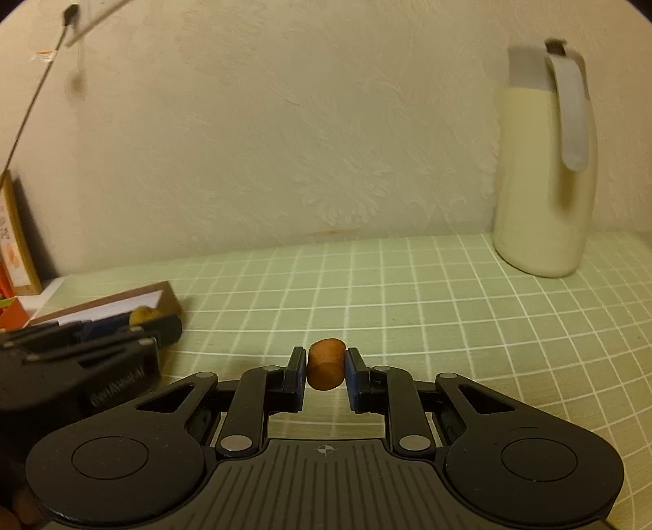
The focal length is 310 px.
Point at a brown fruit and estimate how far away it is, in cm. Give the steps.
Pixel: (324, 354)
Endpoints: (324, 390), (327, 338)
Size in the image = sqrt((327 - 324)**2 + (390 - 338)**2) = 52 px
Physical size ~ 2.3 cm
Distance = focal length * physical size / size in the image = 310 * 2.3 / 52 = 13.7 cm
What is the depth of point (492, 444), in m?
0.05
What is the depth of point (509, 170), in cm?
27.9
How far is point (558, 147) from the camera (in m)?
0.21
